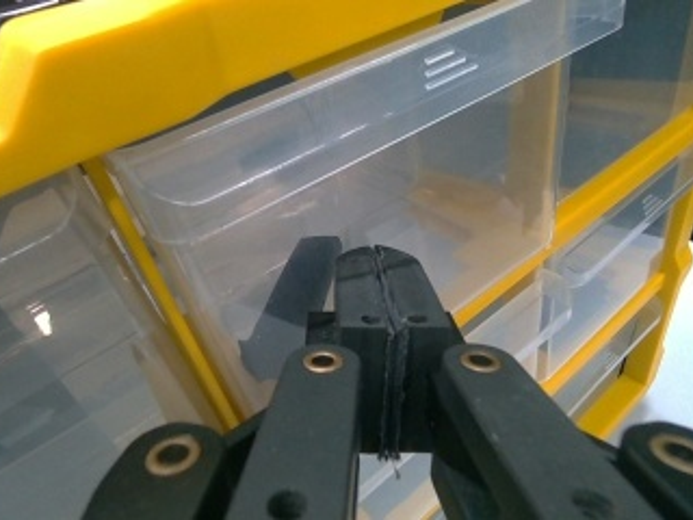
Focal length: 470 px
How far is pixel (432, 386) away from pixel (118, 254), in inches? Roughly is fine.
2 in
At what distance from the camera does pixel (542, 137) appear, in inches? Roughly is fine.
5 in
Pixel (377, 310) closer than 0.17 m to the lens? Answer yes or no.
yes
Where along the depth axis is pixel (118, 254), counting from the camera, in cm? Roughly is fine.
8 cm
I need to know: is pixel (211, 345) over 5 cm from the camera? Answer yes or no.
yes
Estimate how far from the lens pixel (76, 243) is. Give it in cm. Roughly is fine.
7 cm
